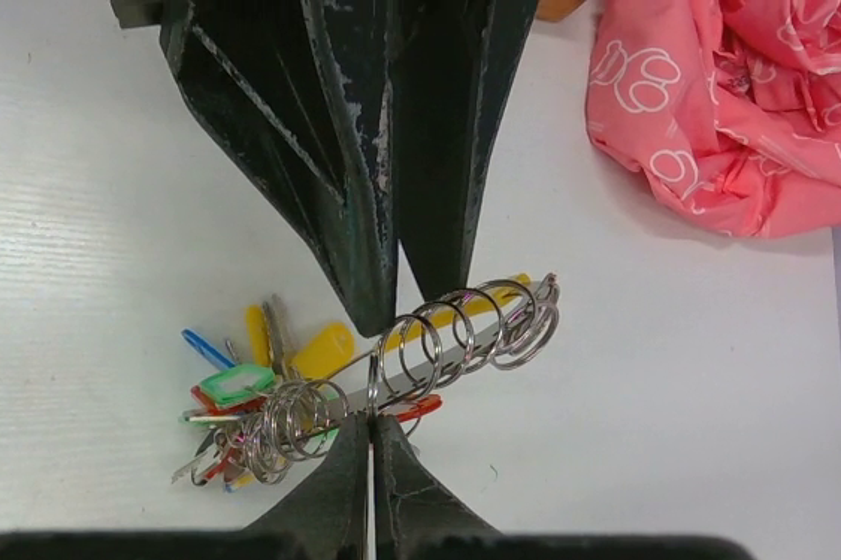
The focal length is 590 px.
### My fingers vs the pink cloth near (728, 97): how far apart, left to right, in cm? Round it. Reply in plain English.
26 cm right to line up with the pink cloth near (728, 97).

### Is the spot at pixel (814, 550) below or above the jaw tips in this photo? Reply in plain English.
In the photo, the spot at pixel (814, 550) is below the jaw tips.

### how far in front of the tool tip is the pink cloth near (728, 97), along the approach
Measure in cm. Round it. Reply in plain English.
33 cm more.

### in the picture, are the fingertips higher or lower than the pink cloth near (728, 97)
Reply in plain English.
The fingertips are lower in the picture.

